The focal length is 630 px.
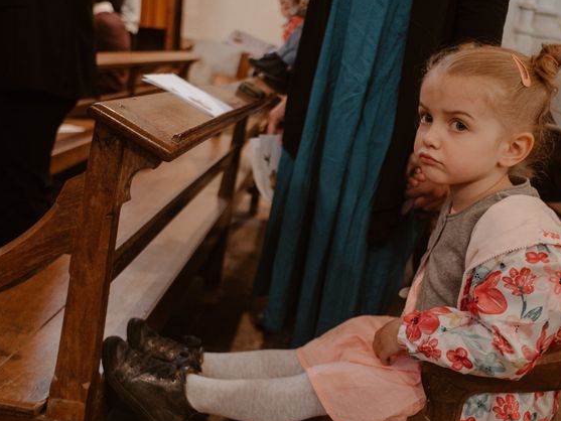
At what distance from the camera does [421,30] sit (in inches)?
57.8

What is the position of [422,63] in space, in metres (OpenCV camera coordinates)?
(0.33, -0.34, 1.47)

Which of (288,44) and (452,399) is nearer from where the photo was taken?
(452,399)

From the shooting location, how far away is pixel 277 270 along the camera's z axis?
5.91 ft

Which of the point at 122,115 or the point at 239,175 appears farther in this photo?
the point at 239,175

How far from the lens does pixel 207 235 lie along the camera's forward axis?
2207 millimetres

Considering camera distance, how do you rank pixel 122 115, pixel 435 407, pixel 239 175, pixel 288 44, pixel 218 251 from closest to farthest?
pixel 122 115, pixel 435 407, pixel 288 44, pixel 218 251, pixel 239 175

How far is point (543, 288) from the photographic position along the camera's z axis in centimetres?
99

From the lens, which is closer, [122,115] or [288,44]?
[122,115]

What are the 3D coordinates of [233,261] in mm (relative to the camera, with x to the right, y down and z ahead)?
(-248, 266, 3285)

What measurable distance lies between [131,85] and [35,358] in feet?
9.67

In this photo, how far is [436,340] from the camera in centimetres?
102

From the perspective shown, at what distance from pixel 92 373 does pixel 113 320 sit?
0.35 meters

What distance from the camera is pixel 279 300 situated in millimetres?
1822

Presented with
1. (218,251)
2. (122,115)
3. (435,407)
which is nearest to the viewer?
(122,115)

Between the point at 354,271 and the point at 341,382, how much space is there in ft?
1.61

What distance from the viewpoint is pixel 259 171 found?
1973 mm

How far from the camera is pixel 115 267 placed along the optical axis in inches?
48.9

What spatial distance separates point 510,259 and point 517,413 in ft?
0.98

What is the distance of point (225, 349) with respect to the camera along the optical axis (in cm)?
228

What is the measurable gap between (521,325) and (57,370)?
76 cm

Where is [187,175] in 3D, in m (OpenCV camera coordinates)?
(-0.38, -0.14, 2.58)

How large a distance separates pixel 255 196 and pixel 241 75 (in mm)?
2435
